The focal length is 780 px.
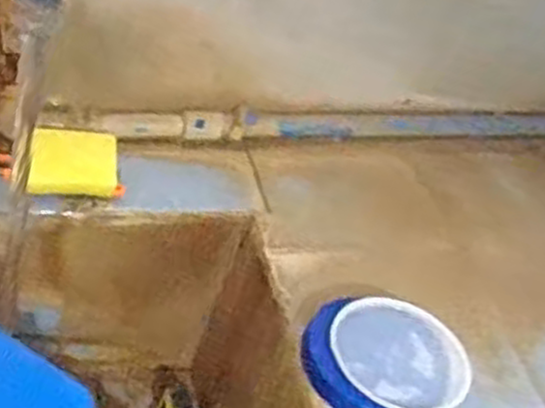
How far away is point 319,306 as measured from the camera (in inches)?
29.63

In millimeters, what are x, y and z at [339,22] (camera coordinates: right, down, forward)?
(61, -188, 842)

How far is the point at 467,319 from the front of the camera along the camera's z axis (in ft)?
2.592

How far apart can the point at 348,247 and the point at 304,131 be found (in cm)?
16.8

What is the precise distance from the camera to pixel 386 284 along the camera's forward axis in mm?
781

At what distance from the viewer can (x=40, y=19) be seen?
1.287ft

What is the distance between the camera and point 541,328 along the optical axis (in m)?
0.814

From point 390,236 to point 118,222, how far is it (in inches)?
10.80

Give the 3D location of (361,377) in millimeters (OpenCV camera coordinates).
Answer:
(64, 142, 693)

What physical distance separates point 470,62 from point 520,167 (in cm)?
14.6

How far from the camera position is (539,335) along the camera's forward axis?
0.808 metres

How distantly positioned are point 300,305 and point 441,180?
0.856 feet

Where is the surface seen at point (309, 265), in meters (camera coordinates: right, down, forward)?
(0.027, 0.058, 0.784)

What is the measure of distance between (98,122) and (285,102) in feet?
0.689

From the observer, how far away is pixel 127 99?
2.728 feet

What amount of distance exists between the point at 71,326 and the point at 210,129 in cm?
28.5

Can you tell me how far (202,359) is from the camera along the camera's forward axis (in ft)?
3.165

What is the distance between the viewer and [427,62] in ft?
2.953
